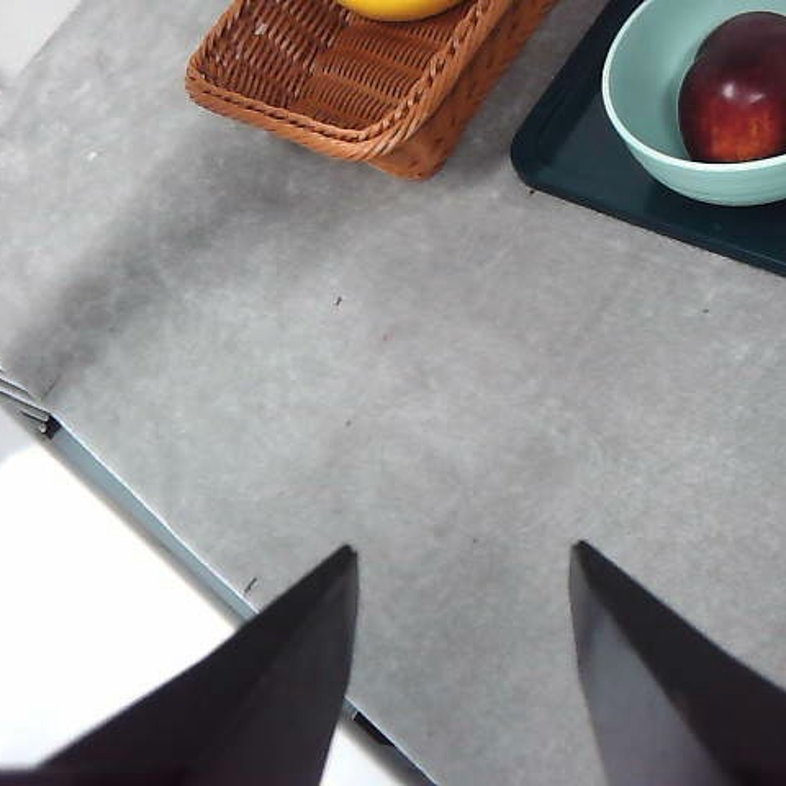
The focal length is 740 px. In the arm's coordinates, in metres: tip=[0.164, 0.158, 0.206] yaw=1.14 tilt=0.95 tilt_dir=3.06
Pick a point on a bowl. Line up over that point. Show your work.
Bowl: pixel (644, 99)
Spot straight below the gripper: (674, 697)
Offset right in the image ≈ 0.026 m (measured in the arm's xy plane; from this camera angle, the point appears left of the landing spot)
Offset up in the image ≈ 0.252 m
Image right, in the arm's axes = (cos(yaw), sin(yaw)) = (cos(1.14), sin(1.14)) = (0.418, 0.909)
Image up, in the arm's axes = (-sin(yaw), cos(yaw)) = (-0.909, 0.418)
Move = offset right × image right + offset up × image up = 0.026 × (0.418, 0.909) + 0.252 × (-0.909, 0.418) = (-0.218, 0.129) m
New position = tip + move = (0.164, 0.158) + (-0.218, 0.129) = (-0.054, 0.287) m
Length of the move = √((-0.218)² + 0.129²) = 0.253 m
Lined up before moving (within 0.02 m)? 0.253 ≥ 0.02, so no
